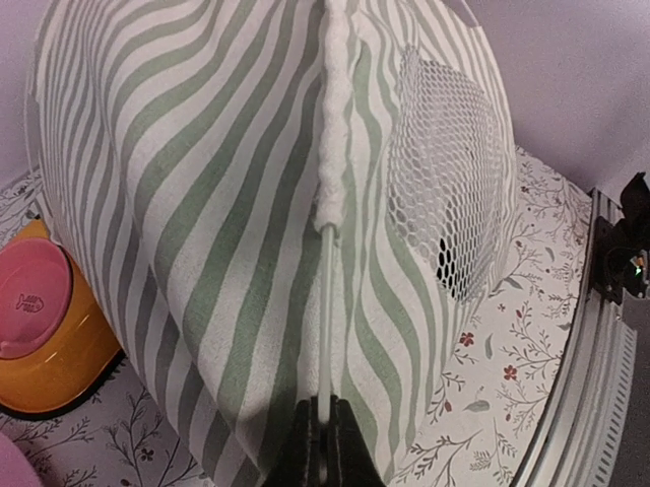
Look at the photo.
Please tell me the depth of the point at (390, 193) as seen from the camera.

13.5 centimetres

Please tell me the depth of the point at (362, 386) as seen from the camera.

10.6 centimetres

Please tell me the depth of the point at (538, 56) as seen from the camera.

52.5 centimetres

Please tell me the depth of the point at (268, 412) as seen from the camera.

9.5 centimetres

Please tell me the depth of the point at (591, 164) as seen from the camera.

56.9 centimetres

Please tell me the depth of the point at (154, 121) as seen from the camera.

11.5 centimetres

